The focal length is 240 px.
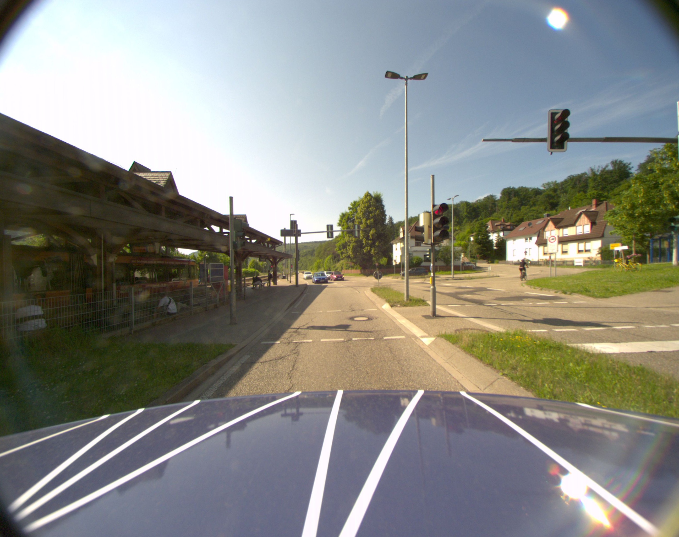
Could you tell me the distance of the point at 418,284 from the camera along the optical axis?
82.4 ft

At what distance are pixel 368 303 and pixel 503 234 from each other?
81.4 meters

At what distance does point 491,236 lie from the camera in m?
70.0

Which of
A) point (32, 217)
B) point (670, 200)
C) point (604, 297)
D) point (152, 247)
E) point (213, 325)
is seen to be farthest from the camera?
point (670, 200)

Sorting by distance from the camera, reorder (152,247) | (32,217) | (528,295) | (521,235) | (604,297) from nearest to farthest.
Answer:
1. (32,217)
2. (152,247)
3. (604,297)
4. (528,295)
5. (521,235)

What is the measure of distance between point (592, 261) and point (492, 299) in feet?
147

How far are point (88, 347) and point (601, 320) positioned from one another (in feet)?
43.4

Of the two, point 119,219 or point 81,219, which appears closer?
point 81,219

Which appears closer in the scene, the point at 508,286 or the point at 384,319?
the point at 384,319

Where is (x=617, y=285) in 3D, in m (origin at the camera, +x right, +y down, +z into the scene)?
(14.73, 0.79, 12.71)

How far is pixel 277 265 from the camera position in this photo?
2712 cm

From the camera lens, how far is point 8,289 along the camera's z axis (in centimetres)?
424

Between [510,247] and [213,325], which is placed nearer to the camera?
[213,325]

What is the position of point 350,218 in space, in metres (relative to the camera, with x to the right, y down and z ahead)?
(2.15, -11.58, 52.17)

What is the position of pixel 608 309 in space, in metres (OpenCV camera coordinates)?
(9.95, 1.43, 8.86)

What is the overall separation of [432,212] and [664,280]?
1640 centimetres

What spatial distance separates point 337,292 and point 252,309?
299 inches

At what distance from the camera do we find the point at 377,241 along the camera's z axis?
158ft

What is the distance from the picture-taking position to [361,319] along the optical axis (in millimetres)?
8210

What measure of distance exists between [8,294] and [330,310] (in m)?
8.11

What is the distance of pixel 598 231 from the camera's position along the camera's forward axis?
39827 millimetres

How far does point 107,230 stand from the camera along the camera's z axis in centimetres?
624

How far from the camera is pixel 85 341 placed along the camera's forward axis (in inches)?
190
